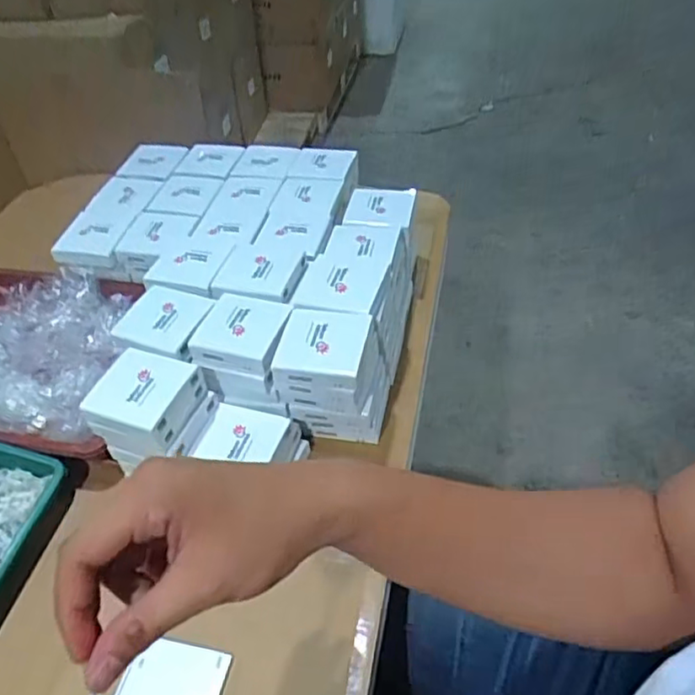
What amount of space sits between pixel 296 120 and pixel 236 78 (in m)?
0.575

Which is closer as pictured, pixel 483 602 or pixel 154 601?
pixel 154 601

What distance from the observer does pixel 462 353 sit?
1.727 meters

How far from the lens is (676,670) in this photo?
0.353 metres

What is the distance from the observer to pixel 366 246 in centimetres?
74.3

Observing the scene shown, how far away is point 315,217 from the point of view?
0.797 meters

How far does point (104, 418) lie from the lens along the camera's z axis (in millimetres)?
572

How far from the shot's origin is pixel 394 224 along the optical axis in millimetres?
779

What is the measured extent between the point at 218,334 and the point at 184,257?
5.65 inches

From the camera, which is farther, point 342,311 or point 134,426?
point 342,311

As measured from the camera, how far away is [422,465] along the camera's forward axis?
152.9 centimetres

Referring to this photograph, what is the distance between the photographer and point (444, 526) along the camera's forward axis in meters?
0.350

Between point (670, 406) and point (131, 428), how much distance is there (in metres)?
1.433

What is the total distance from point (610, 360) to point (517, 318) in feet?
1.064

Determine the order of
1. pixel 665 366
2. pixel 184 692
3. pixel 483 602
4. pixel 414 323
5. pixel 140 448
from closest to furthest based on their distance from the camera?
pixel 483 602 → pixel 184 692 → pixel 140 448 → pixel 414 323 → pixel 665 366

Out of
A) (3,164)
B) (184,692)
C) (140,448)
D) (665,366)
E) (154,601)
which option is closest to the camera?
(154,601)

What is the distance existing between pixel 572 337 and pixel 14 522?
1.604 metres

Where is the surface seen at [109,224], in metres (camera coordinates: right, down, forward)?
(-0.312, -0.161, 0.805)

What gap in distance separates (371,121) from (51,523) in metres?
2.517

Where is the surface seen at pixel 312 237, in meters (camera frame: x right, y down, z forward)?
(-0.043, -0.137, 0.771)

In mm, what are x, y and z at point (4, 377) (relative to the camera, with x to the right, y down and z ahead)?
(-403, 36, 716)

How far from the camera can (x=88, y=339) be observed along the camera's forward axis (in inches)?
29.85

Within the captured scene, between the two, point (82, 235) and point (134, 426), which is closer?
point (134, 426)
